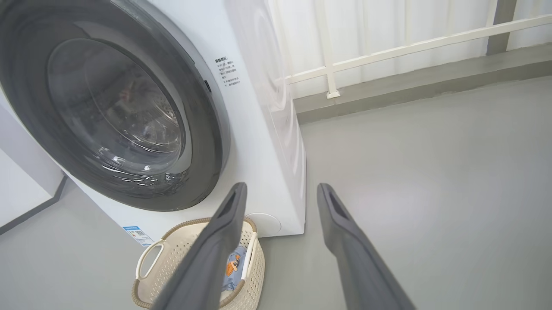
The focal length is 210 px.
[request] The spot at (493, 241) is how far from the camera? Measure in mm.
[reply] Somewhere near 460 mm.
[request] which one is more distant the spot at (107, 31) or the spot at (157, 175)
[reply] Farther: the spot at (157, 175)
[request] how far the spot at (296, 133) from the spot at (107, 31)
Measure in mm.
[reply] Close to 563 mm.
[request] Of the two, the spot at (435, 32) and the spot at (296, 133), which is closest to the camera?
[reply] That would be the spot at (296, 133).
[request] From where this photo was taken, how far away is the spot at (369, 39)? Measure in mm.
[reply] 1102 mm or so.
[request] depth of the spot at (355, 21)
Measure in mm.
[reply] Looks like 1067 mm.
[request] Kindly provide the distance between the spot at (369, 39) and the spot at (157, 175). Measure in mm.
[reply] 1212 mm or so.
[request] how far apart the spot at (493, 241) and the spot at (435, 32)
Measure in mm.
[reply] I'd say 1063 mm.
